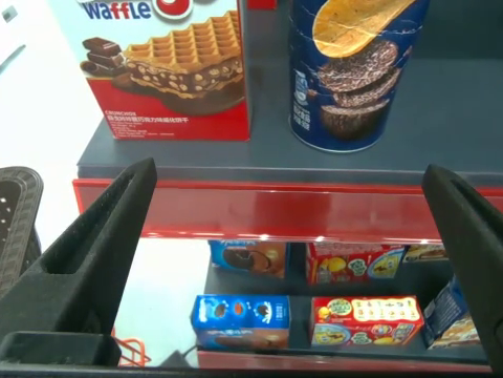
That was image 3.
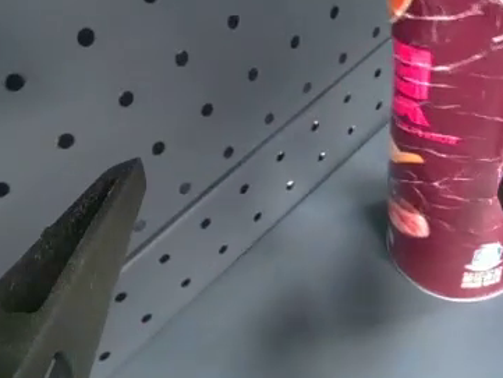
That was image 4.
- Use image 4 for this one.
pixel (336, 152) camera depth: 25.8 centimeters.
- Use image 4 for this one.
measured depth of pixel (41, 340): 7.6 centimeters.
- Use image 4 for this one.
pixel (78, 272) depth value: 8.9 centimeters.
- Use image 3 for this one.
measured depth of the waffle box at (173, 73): 20.1 centimeters.
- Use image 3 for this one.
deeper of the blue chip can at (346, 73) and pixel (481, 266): The blue chip can at (346, 73).
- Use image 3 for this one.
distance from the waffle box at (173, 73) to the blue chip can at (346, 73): 9.8 centimeters.
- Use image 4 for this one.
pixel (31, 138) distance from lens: 14.9 centimeters.
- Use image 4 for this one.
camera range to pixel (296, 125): 22.4 centimeters.
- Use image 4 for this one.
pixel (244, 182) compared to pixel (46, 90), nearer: Pixel (46, 90).
